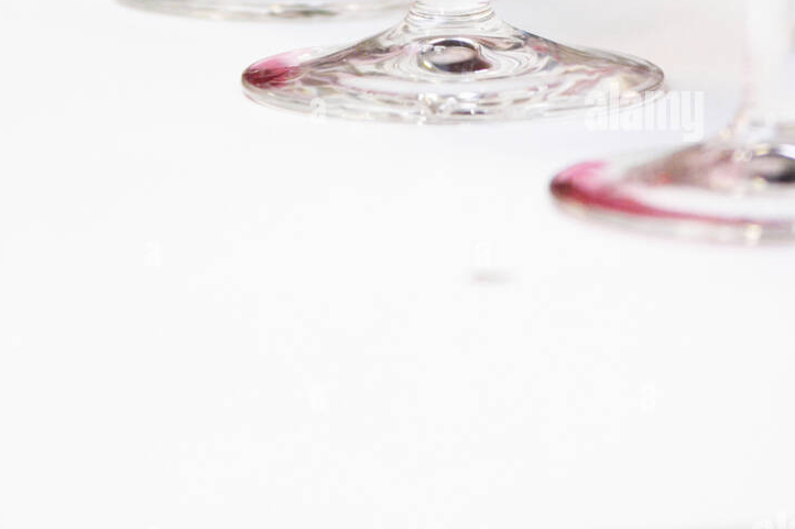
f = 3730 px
**Question:** i need the depth for the glass foot at pixel x=446, y=76
**Answer:** 0.574 m

**Question:** I need the length of the glass foot at pixel x=446, y=76.
**Answer:** 0.064 m

